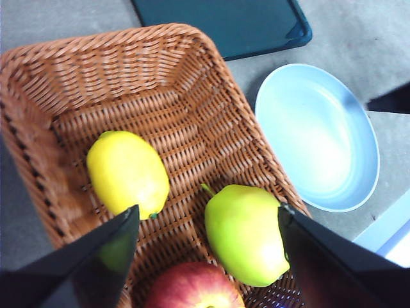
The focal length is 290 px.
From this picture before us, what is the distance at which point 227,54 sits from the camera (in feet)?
1.238

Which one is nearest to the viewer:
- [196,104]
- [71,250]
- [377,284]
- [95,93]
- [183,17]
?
[377,284]

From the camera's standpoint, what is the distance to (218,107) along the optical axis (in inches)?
11.84

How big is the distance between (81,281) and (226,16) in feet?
1.298

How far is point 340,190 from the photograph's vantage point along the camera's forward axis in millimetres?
389

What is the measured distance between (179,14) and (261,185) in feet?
0.786

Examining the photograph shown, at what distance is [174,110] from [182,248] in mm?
143

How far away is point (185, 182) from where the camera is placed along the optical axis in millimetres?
294

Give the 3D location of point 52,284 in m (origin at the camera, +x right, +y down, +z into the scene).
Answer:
(-0.037, 0.031, 0.069)

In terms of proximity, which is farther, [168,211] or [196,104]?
[196,104]

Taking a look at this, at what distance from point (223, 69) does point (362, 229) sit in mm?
280

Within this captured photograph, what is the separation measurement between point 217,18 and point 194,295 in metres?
0.339

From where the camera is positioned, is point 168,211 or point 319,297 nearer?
point 319,297

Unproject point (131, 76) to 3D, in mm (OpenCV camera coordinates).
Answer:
(-77, -77, 287)

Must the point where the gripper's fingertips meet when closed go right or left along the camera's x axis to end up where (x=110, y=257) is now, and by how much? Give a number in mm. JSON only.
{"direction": "left", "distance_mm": 34}

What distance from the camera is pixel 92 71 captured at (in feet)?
0.849

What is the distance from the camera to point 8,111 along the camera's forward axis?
0.643 ft

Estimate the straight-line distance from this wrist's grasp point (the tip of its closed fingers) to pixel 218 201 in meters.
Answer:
0.130

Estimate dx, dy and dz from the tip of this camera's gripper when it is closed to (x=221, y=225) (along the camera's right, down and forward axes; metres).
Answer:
(0.010, 0.033, 0.113)

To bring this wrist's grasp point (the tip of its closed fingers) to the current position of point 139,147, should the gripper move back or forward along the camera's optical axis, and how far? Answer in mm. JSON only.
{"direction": "forward", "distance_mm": 101}

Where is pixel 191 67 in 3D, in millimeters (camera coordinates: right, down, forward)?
(-19, -91, 306)

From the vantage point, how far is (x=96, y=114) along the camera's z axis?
280mm

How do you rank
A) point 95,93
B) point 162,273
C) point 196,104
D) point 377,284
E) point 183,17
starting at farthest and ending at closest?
point 183,17 → point 196,104 → point 95,93 → point 162,273 → point 377,284

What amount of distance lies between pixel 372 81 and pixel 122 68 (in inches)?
16.99

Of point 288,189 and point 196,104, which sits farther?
point 196,104

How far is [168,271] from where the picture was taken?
0.236 meters

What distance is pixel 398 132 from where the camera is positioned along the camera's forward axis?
0.489 meters
